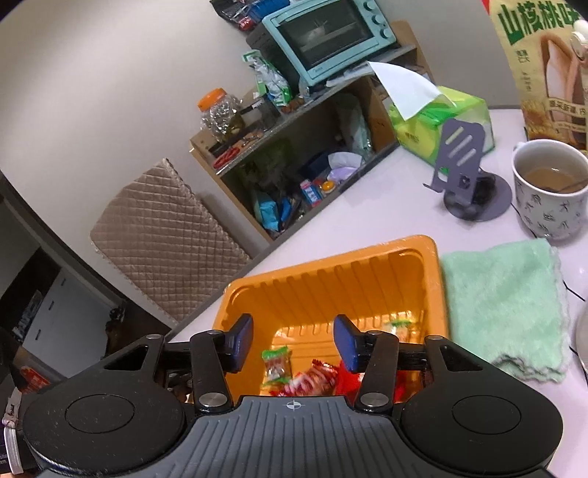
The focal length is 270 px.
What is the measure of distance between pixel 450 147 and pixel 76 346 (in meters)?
2.771

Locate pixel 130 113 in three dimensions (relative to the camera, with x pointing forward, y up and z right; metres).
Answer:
(0.853, 0.566, -0.655)

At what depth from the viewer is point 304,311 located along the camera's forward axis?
27.5 cm

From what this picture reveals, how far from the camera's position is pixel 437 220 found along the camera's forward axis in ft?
0.927

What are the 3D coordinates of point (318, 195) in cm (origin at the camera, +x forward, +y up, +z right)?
(98.8, 21.3, 9.0)

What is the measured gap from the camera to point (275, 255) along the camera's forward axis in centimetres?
40.8

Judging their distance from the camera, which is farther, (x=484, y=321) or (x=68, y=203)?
(x=68, y=203)

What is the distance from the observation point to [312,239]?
1.263ft

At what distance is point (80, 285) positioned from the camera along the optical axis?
2.292m

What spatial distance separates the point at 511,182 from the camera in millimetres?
242

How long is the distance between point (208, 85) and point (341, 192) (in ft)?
2.841

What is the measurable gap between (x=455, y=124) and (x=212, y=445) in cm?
30.7

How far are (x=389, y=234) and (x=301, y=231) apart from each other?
14.4 centimetres

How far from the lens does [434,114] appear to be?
267mm

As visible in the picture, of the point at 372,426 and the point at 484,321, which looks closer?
the point at 372,426

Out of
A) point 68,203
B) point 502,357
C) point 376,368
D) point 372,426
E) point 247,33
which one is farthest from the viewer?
point 68,203

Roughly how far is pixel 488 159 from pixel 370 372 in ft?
1.189

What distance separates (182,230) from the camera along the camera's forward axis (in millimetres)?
917

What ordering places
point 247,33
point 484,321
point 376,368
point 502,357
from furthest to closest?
point 247,33 → point 484,321 → point 502,357 → point 376,368

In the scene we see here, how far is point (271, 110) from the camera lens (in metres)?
0.776

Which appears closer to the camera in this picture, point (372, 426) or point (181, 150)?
point (372, 426)

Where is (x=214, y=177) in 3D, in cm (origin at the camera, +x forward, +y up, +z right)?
(72.4, 21.5, -21.9)

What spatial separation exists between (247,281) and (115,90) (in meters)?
1.081
